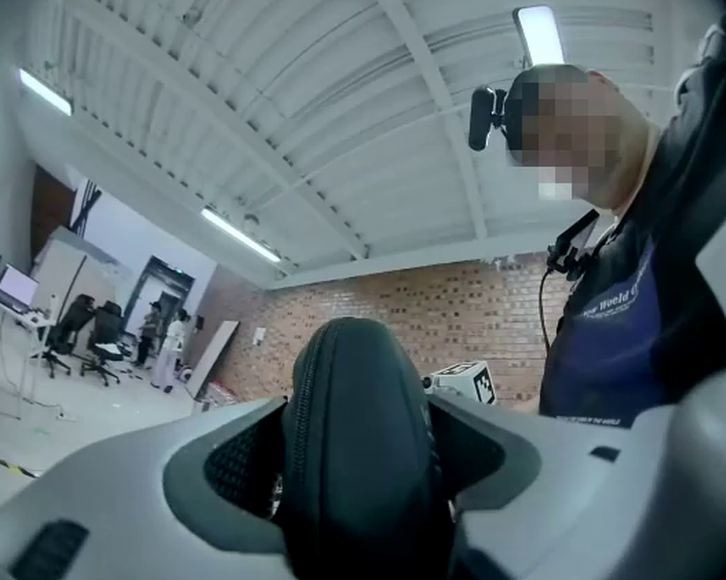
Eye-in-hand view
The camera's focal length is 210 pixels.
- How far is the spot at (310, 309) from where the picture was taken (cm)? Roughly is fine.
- 291 centimetres
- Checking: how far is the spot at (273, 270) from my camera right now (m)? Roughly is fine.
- 3.76 metres
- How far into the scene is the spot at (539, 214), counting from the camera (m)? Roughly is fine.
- 1.70 metres
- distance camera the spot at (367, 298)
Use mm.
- 2461 millimetres
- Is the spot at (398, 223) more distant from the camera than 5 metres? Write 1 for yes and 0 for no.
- 0
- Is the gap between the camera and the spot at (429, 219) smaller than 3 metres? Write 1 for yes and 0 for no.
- 1
